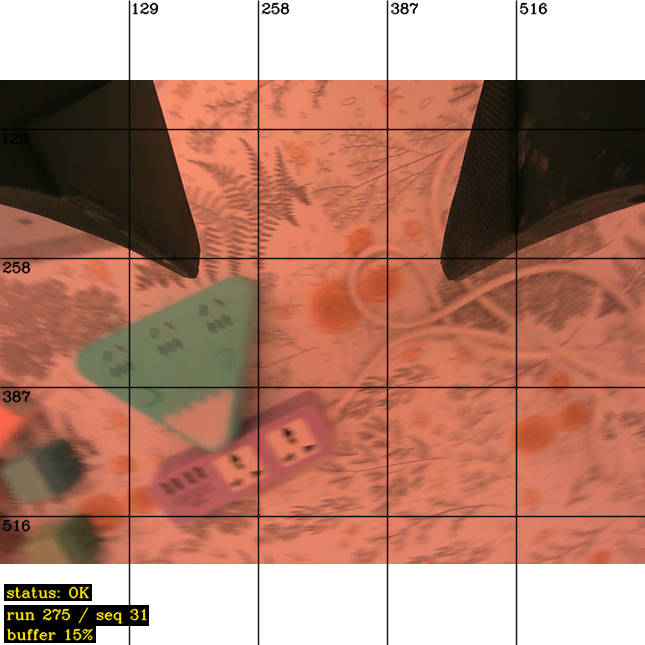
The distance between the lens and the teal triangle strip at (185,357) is 299 mm.
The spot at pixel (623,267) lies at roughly 334 mm from the camera.
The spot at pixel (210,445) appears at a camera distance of 305 mm.
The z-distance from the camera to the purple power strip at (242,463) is 326 mm.
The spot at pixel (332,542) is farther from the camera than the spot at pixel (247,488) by 50 mm.
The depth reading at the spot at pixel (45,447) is 332 mm.
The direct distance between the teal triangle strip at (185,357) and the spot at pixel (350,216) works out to 169 mm.
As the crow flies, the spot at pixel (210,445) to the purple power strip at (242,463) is 37 mm.
